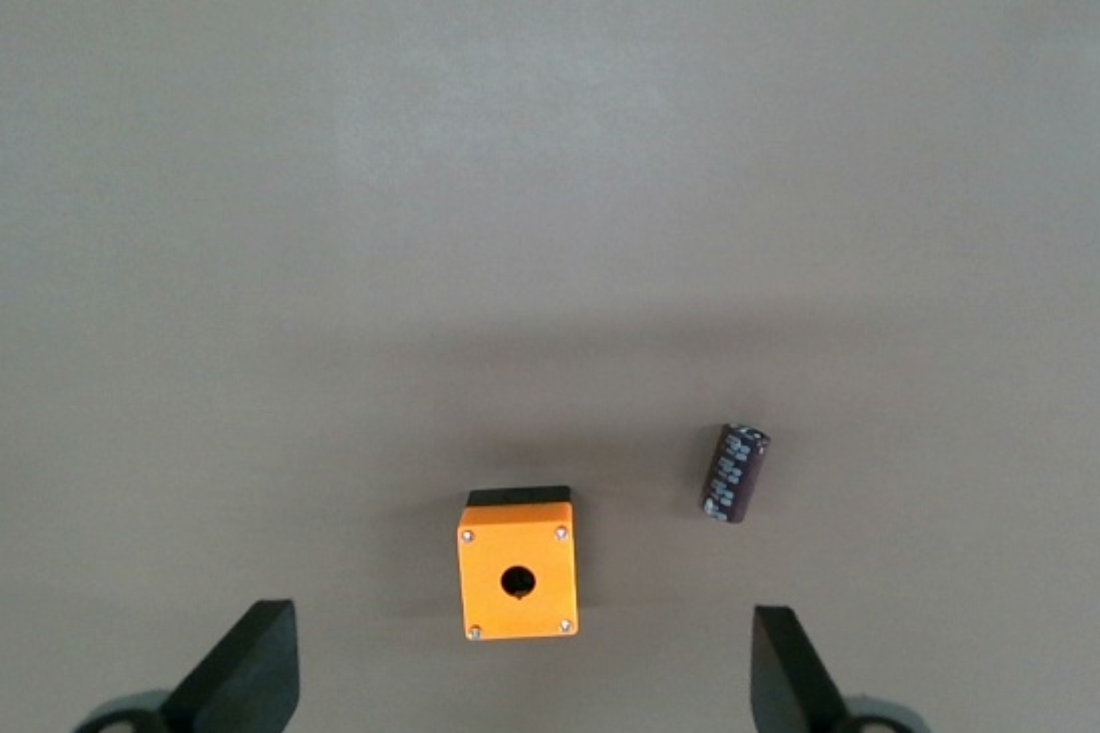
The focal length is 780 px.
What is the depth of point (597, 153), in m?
0.501
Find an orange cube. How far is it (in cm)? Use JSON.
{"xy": [518, 567], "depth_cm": 50.5}
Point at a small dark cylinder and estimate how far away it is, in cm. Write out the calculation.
Pixel: (737, 470)
Edges: (719, 521), (747, 426)
Size in pixels = sqrt((747 - 719)**2 + (521 - 426)**2) = 99 px
Real size ~ 6.8 cm
Depth = focal length * real size / size in pixels = 780 * 6.8 / 99 = 53.6 cm
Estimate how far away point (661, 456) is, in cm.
54.1
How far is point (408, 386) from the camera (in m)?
0.526
